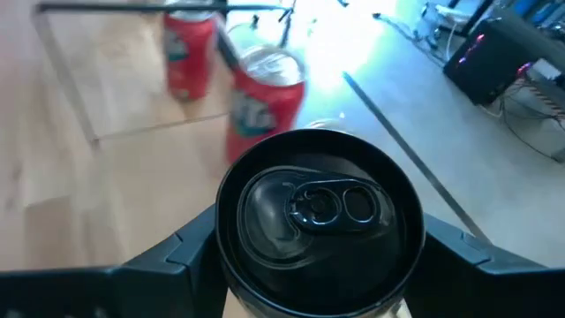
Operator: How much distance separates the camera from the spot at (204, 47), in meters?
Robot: 0.355
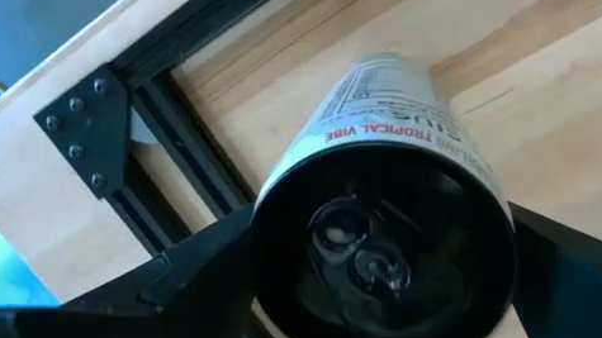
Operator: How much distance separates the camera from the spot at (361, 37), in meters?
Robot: 0.210
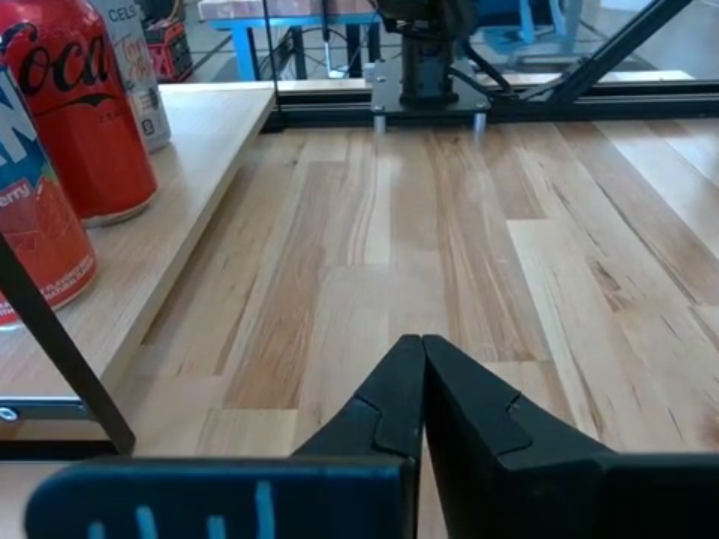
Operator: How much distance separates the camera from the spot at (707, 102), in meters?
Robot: 0.509
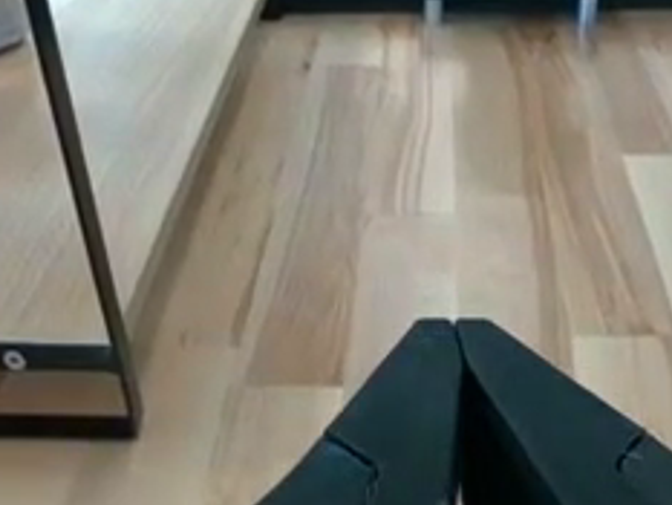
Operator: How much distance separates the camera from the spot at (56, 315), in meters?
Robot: 0.330
